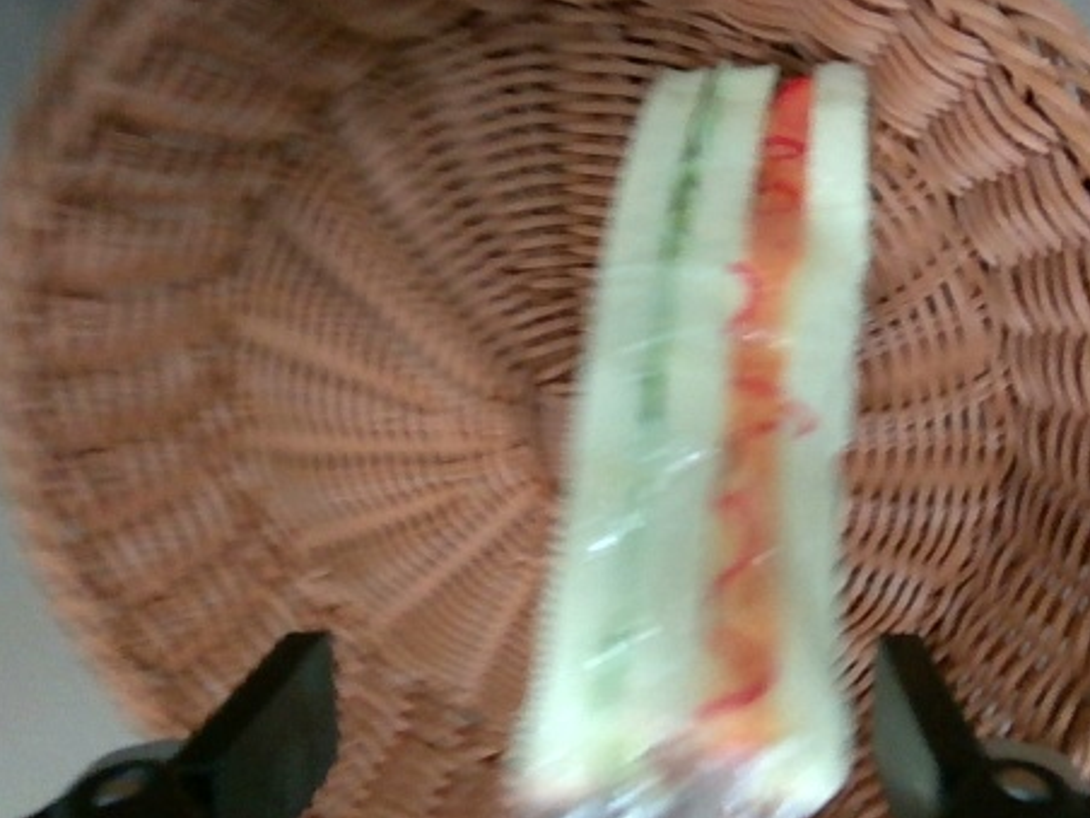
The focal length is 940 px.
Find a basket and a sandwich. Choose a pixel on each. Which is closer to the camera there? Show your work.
Basket: at (338, 336), depth ≈ 25.9 cm
Sandwich: at (710, 435), depth ≈ 16.5 cm
Comparison: 16.5 < 25.9
Answer: sandwich
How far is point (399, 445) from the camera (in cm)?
26.7
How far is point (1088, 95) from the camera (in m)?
0.176
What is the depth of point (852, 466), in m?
0.247
